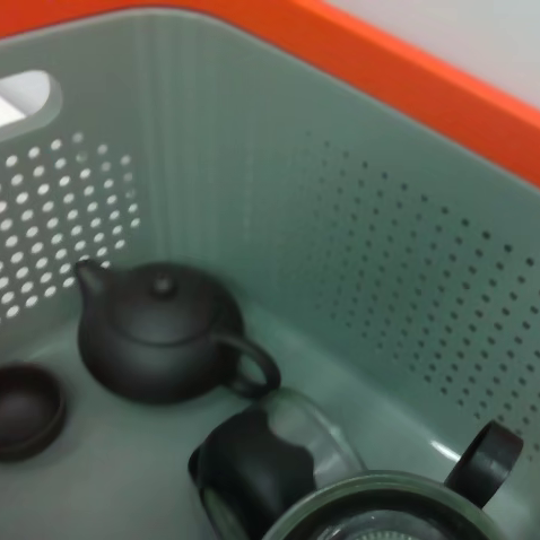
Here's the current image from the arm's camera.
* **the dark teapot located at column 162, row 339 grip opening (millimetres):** 79
